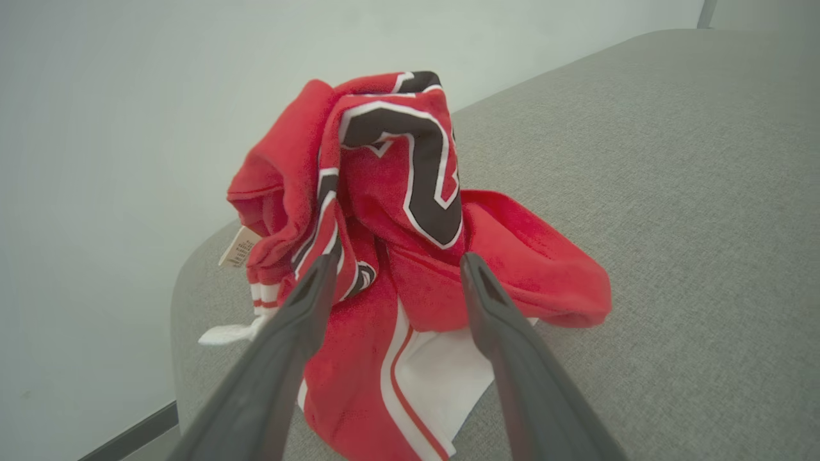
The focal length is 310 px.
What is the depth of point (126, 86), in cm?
29.2
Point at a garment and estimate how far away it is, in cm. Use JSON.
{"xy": [346, 189], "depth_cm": 12.6}
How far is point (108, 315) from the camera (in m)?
0.398
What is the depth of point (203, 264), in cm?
29.6
